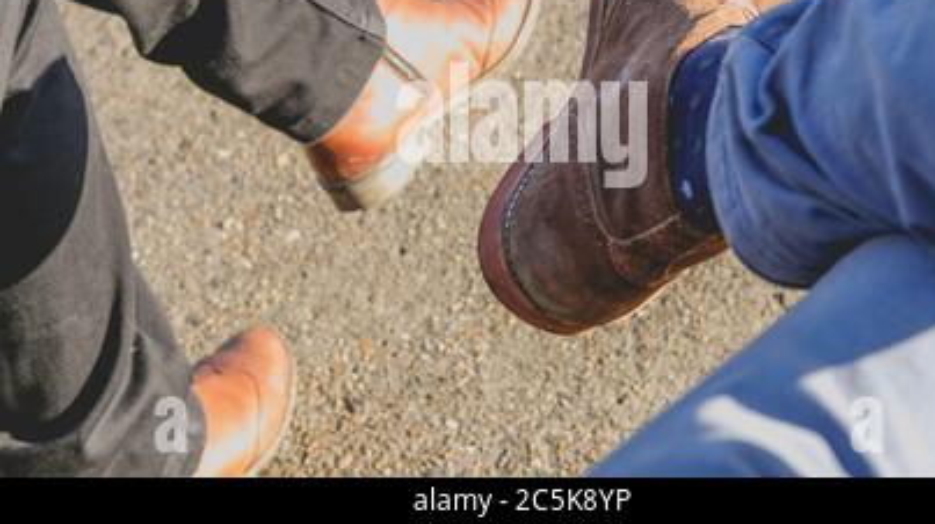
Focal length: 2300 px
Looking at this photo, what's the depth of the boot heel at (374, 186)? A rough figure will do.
5 ft
